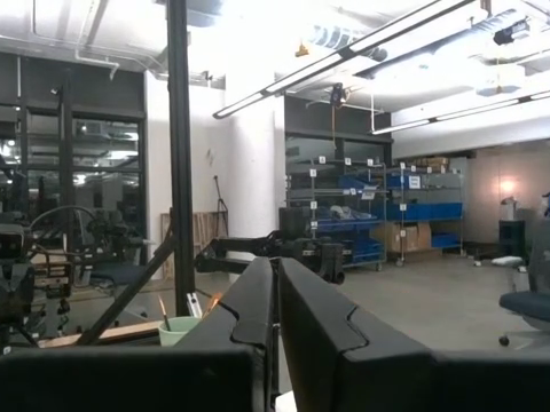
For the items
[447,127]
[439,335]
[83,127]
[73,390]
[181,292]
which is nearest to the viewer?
[73,390]

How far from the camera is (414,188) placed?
567.8cm

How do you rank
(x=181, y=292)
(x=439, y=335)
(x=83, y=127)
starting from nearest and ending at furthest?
(x=181, y=292) < (x=439, y=335) < (x=83, y=127)

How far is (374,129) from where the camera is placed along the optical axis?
565.0cm

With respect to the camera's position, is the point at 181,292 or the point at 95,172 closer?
the point at 181,292

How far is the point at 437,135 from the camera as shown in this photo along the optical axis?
5.574 metres

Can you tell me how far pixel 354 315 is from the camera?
7.1 centimetres

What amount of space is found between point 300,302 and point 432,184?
611.5 centimetres

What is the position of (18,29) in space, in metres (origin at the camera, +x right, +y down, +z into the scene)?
(-2.528, -1.750, 3.477)

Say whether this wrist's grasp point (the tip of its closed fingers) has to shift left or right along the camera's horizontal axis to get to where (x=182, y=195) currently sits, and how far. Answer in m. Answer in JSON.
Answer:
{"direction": "left", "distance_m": 0.202}

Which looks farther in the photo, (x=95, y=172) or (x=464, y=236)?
(x=464, y=236)

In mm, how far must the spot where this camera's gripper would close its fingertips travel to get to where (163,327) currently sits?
548

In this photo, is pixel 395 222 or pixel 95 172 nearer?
pixel 95 172

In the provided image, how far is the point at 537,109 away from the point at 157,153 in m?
4.876

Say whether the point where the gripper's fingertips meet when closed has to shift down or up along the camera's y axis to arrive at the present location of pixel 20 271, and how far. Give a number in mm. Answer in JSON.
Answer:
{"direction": "down", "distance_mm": 76}

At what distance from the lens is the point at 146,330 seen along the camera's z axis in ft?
2.729

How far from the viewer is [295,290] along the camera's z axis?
8.3cm

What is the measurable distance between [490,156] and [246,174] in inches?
144.75

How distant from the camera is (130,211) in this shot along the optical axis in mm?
4291

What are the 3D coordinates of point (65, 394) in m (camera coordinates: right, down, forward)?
(-0.020, 0.018, 0.033)

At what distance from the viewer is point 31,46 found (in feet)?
12.244

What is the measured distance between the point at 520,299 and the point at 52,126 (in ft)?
14.737

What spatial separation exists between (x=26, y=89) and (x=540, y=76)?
5882 mm

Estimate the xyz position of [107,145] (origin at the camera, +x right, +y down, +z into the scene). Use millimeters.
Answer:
(-1997, -715, 4281)

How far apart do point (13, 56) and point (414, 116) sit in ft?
17.171

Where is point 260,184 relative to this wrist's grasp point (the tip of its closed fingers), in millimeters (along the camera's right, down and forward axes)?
(-177, -267, 4247)

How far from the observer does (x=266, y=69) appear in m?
3.842
